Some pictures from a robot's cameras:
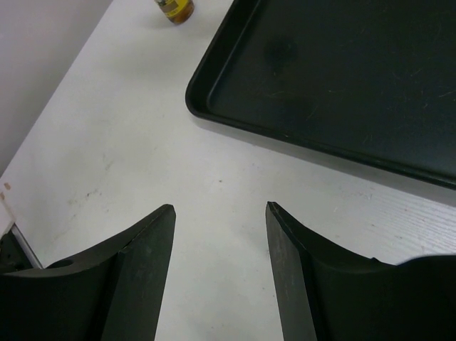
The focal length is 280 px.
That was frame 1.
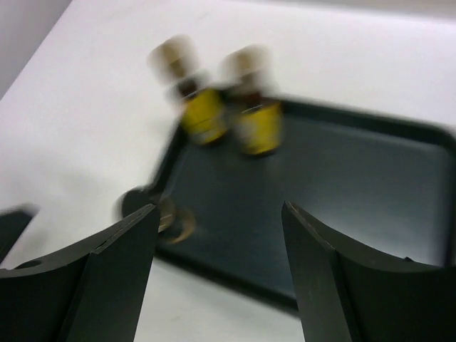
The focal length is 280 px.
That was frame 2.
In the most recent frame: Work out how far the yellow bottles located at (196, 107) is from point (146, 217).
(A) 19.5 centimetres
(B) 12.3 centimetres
A
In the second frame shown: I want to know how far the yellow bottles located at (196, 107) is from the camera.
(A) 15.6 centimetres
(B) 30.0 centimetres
B
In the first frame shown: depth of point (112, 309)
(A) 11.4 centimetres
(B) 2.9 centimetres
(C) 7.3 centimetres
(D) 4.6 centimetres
C
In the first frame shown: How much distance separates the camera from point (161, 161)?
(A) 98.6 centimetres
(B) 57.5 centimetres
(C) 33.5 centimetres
C
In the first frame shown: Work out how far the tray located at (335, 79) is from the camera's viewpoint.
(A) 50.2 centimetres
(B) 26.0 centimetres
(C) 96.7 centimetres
B
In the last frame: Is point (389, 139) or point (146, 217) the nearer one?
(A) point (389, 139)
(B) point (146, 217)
B
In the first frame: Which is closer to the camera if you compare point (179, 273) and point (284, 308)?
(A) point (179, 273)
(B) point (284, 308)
B
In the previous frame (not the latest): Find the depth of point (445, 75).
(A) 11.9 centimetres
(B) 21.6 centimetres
B
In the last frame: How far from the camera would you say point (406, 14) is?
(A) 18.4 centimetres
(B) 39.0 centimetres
B
